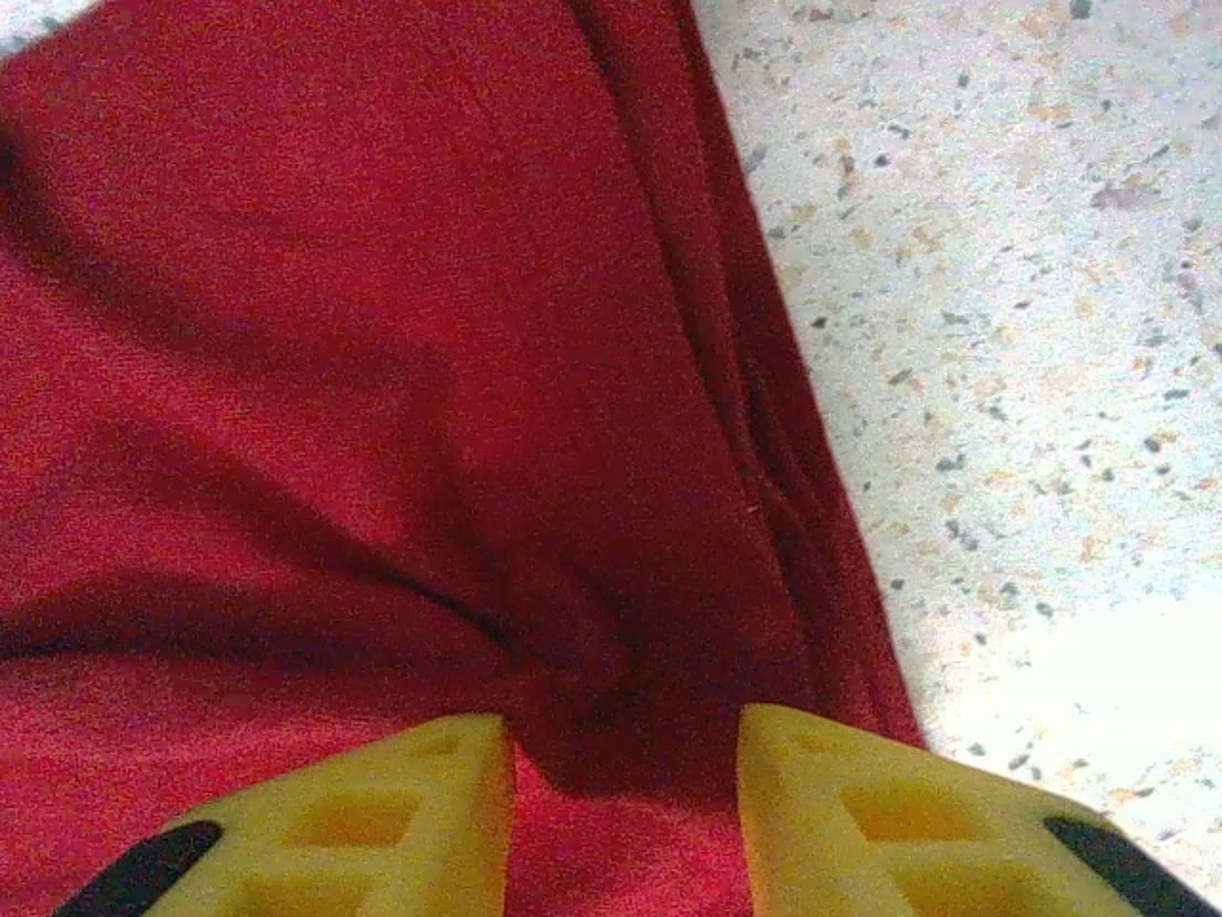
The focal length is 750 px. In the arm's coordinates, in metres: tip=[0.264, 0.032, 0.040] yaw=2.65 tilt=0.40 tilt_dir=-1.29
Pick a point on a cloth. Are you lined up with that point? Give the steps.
Cloth: at (409, 415)
Going straight down, the gripper lands at: (670, 658)
Error right in the picture ≈ -0.042 m
Error up in the picture ≈ 0.038 m
Picture right, in the arm's axes = (cos(yaw), sin(yaw)) = (cos(2.65), sin(2.65)) = (-0.882, 0.472)
Picture up, in the arm's axes = (-sin(yaw), cos(yaw)) = (-0.472, -0.882)
Move = error right * picture right + error up * picture up = -0.042 * (-0.882, 0.472) + 0.038 * (-0.472, -0.882) = (0.019, -0.053) m
Target = tip + move = (0.264, 0.032) + (0.019, -0.053) = (0.283, -0.021) m
Length of the move = sqrt(0.019^2 + (-0.053)^2) = 0.056 m
Lined up (within 0.02 m)? 0.056 >= 0.02, so no
